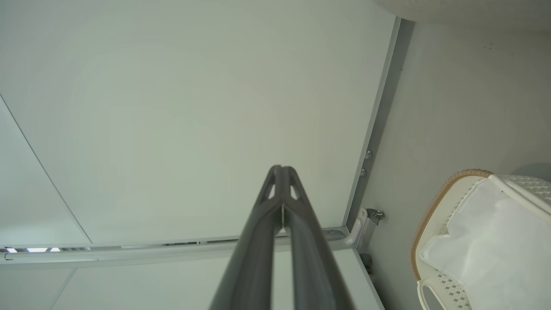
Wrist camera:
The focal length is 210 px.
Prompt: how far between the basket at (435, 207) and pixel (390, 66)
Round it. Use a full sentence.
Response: In the real scene, the basket at (435, 207) and pixel (390, 66) are separated by 21 inches, point to point.

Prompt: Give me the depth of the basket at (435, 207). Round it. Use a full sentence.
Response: The z-distance from the camera to the basket at (435, 207) is 17 inches.

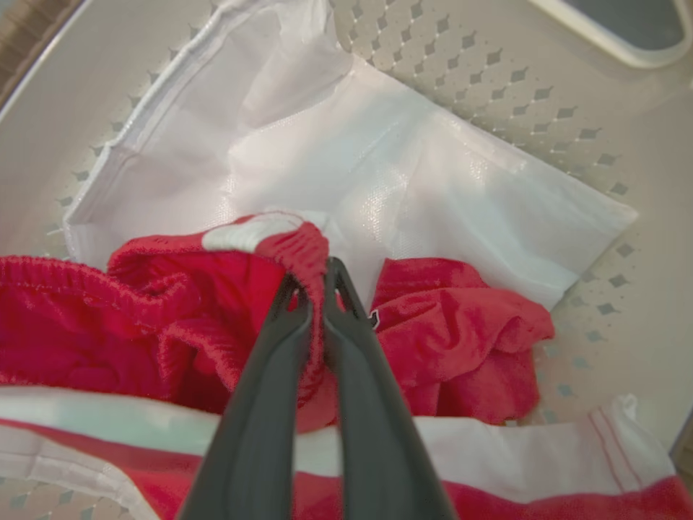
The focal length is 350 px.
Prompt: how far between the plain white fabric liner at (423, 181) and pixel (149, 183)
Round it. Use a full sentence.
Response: In the real scene, the plain white fabric liner at (423, 181) and pixel (149, 183) are separated by 7 inches, point to point.

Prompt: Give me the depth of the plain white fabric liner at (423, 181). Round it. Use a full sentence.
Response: The z-distance from the camera to the plain white fabric liner at (423, 181) is 9 inches.

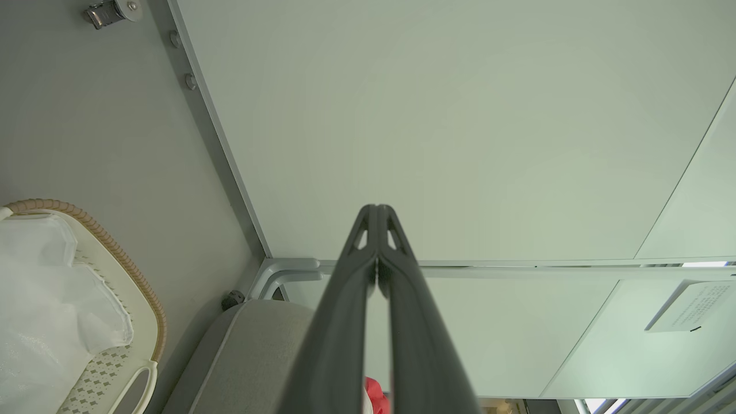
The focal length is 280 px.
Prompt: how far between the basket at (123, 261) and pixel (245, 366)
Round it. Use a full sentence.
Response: In the real scene, the basket at (123, 261) and pixel (245, 366) are separated by 14 inches, point to point.

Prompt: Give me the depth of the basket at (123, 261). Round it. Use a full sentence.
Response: The z-distance from the camera to the basket at (123, 261) is 16 inches.

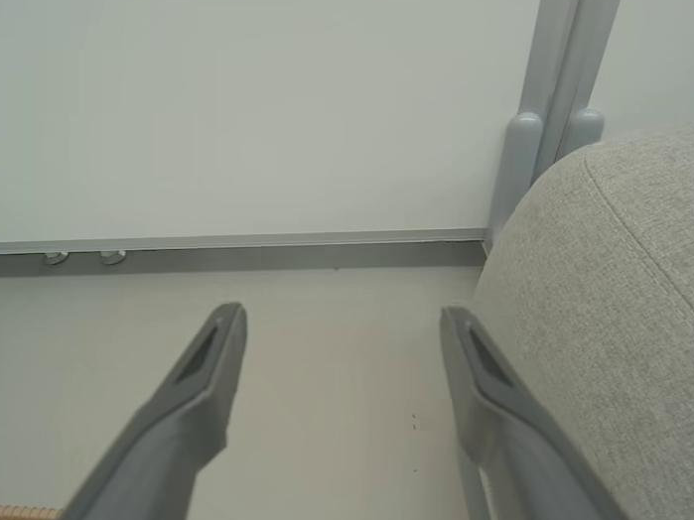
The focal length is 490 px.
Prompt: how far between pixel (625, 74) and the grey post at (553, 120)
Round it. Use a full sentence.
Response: In the real scene, pixel (625, 74) and the grey post at (553, 120) are separated by 3 inches, point to point.

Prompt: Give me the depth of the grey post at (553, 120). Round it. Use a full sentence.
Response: The z-distance from the camera to the grey post at (553, 120) is 25 inches.

